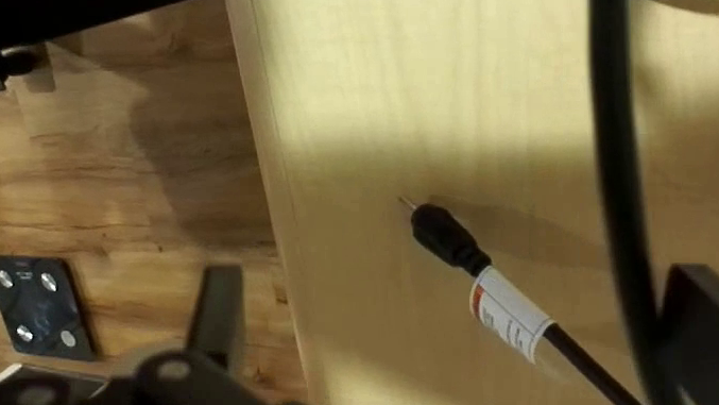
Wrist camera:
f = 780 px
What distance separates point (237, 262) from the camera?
1.577 m
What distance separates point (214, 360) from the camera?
0.123 m
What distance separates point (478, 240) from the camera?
0.430 m
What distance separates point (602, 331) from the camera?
0.420 m
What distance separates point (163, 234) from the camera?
1.632 m
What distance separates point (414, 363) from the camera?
0.481 m
